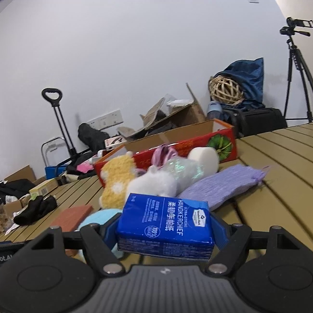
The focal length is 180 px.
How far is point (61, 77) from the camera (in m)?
1.030
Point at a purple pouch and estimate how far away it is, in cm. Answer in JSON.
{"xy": [223, 185], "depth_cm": 21.8}
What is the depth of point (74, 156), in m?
0.912
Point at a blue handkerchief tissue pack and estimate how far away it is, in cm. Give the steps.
Pixel: (165, 221)
Edge pixels: (117, 222), (212, 232)
Span in pixels = sqrt((212 - 117)^2 + (232 - 222)^2) = 96 px
Physical span ≈ 6.3 cm
Distance from the camera = focal length * physical span / span in pixels = 180 * 6.3 / 96 = 11.8 cm
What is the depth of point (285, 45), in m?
0.823
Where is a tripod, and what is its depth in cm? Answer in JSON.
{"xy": [295, 55], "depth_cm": 62.5}
